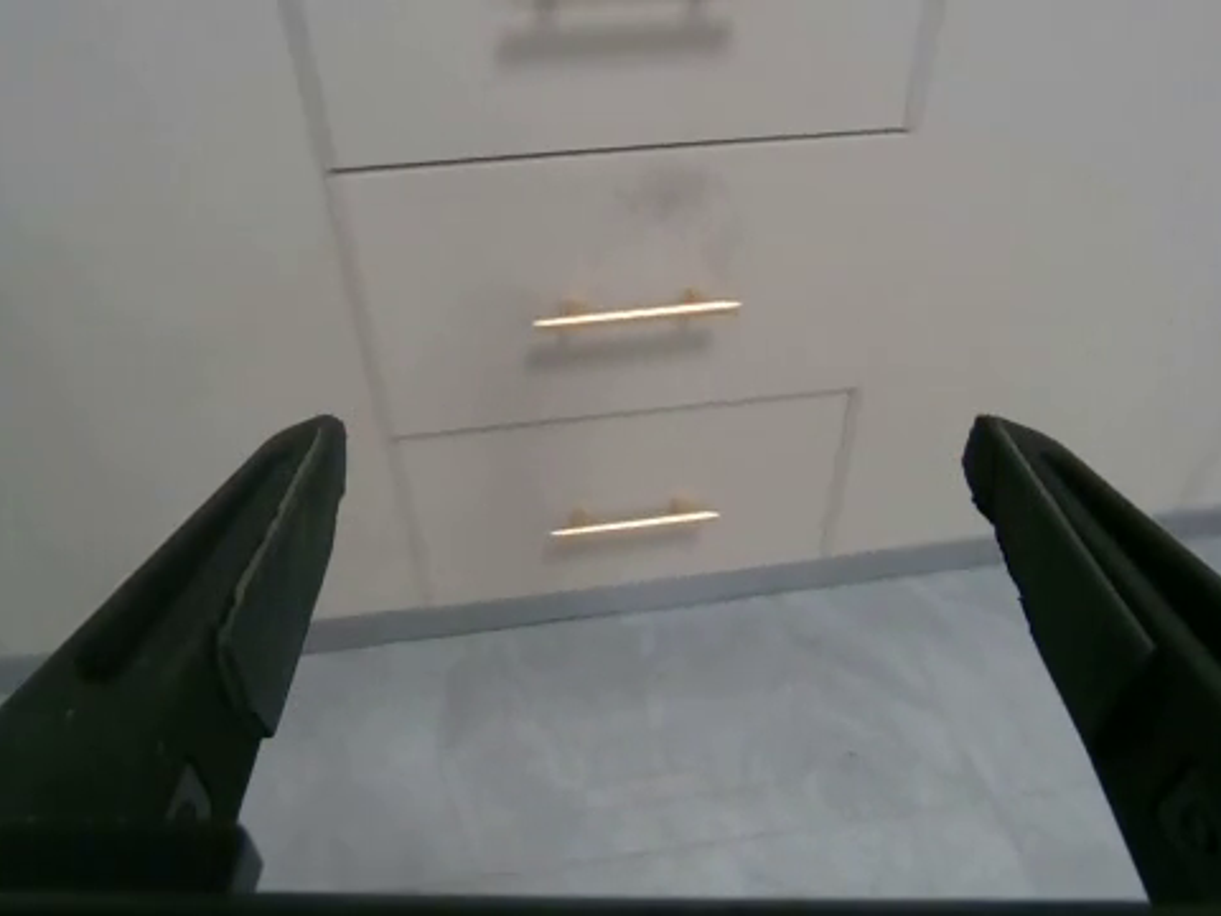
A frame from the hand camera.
Range to the pale drawer seen at (759,225)? Answer in mm. Answer in JSON.
Answer: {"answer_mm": 623}
Tell me the actual length of the pale drawer seen at (759,225). Answer in mm. Answer in JSON.
Answer: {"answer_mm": 419}
Guess how far the brass handle seen at (685,512) is from the lens. Answer in mm. Answer in JSON.
Answer: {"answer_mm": 812}
